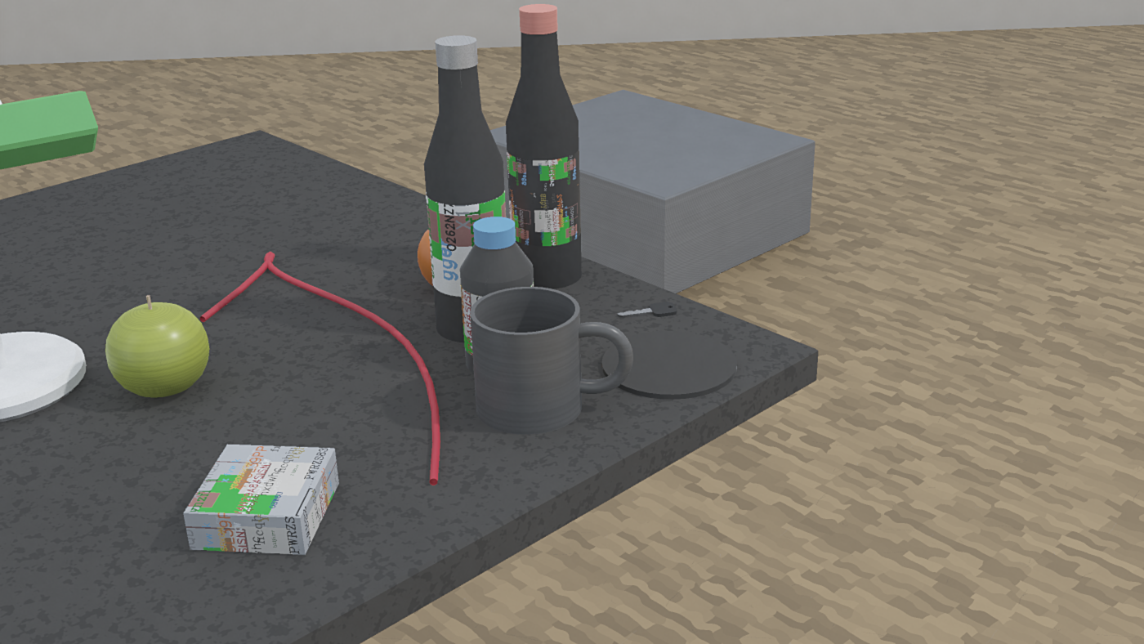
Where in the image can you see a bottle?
[458, 176]

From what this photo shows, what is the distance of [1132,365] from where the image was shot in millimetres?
2262

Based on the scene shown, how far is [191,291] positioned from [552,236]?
31.6 cm

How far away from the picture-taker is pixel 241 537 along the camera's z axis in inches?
30.59

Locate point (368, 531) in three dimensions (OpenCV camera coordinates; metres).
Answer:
(-0.124, 0.128, 0.799)

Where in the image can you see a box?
(262, 499)

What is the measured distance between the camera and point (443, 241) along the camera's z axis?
3.244 ft

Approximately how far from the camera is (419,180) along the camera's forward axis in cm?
317.9

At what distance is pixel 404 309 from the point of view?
3.539 feet

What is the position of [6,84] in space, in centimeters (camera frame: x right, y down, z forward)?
(-174.7, -73.3, 403.0)

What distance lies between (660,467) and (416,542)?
196 millimetres

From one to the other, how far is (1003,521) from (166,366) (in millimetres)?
1328

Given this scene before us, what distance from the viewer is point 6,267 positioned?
3.855 ft

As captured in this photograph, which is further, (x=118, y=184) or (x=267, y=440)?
(x=118, y=184)

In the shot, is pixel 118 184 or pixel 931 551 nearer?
pixel 118 184

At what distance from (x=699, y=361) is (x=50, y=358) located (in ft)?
1.591

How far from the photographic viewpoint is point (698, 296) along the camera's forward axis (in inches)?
100.53

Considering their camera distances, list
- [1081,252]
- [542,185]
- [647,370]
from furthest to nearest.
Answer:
[1081,252] → [542,185] → [647,370]

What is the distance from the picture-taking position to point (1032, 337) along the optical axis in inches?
93.07
